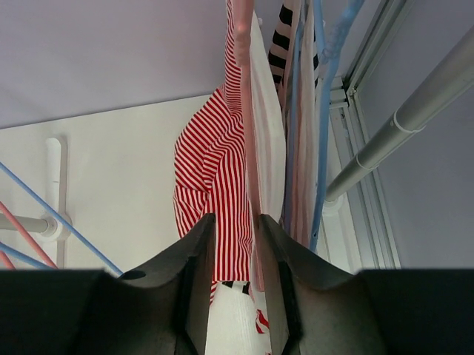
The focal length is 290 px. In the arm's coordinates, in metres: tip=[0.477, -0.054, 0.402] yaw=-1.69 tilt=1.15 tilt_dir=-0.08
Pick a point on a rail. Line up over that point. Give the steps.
Rail: at (415, 104)
Where the gripper would land: (256, 249)
Offset right in the picture: about 0.107 m
Offset up in the picture: about 0.070 m
Picture right, in the arm's axes = (cos(yaw), sin(yaw)) = (cos(-1.69), sin(-1.69)) = (-0.119, -0.993)
Picture up, in the arm's axes = (-sin(yaw), cos(yaw)) = (0.993, -0.119)
Move = offset right * picture right + offset up * picture up = 0.107 * (-0.119, -0.993) + 0.070 * (0.993, -0.119) = (0.057, -0.115) m
Goal = tip + move = (0.477, -0.054) + (0.057, -0.115) = (0.534, -0.169) m
Distance to move = sqrt(0.057^2 + (-0.115)^2) = 0.128 m
Lined up before the move (within 0.02 m)? 0.128 >= 0.02, so no
